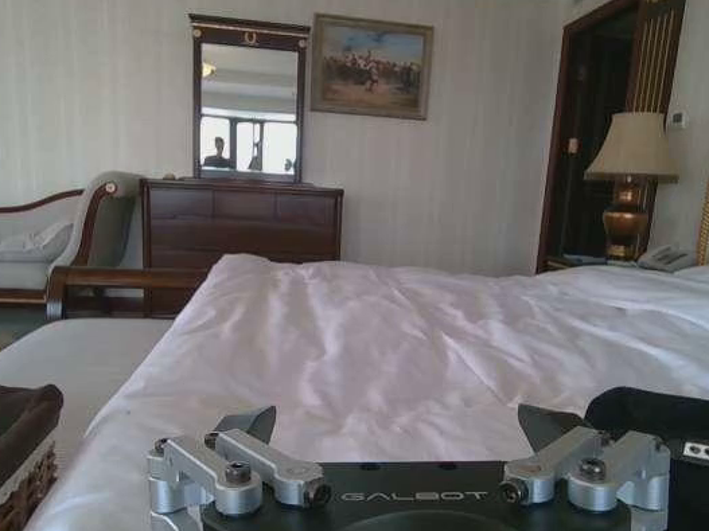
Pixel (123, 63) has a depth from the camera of 339.1 centimeters.
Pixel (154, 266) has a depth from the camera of 311.3 centimeters.
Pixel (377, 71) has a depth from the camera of 362.8 centimeters.
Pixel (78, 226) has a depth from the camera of 277.7 centimeters.
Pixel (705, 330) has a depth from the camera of 107.0 centimeters.
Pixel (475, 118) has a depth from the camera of 377.6 centimeters.
